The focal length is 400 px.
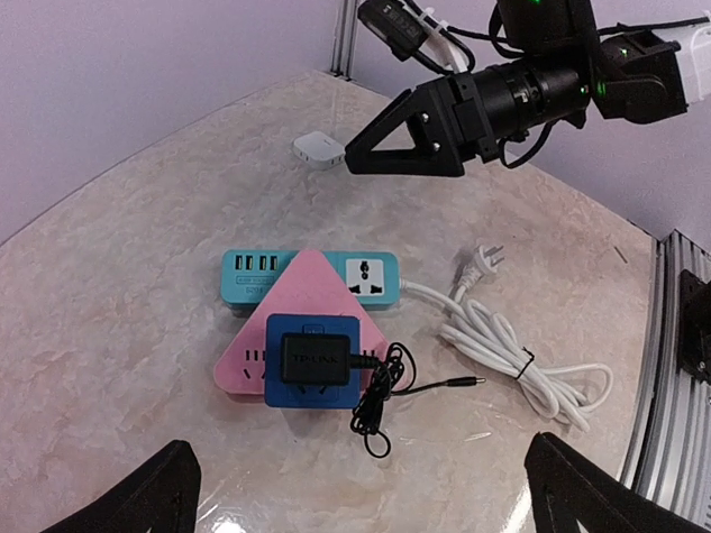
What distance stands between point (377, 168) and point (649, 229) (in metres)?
0.61

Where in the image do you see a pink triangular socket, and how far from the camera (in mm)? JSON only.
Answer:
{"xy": [304, 286], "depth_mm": 309}

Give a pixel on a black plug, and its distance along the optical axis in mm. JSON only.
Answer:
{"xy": [316, 358], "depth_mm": 190}

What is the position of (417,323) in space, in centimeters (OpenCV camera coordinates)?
(5.9, 5.4, 37.2)

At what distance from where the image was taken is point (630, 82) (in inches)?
8.48

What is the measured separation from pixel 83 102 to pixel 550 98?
506 millimetres

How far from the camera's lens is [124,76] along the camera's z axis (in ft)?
1.35

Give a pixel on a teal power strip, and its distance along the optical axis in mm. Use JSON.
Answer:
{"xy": [248, 272], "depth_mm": 339}

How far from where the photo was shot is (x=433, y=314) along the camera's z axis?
15.04 inches

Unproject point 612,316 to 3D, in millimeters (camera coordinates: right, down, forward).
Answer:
(309, 61, 405)

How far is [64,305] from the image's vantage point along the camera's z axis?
32.9 cm

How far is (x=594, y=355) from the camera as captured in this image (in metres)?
0.37

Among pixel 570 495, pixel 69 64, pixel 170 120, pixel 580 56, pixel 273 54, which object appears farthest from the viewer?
pixel 273 54

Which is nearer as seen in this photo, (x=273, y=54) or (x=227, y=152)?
(x=227, y=152)

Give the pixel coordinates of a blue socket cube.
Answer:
(277,389)

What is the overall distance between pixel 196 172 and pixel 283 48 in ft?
1.04

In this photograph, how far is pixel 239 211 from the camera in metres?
0.44

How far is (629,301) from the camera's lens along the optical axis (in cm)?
42.7

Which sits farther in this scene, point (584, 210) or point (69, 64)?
point (584, 210)

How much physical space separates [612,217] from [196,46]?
687 mm

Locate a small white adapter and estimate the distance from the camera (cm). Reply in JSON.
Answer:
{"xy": [318, 149], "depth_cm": 51.6}

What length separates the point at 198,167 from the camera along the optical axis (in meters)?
0.49
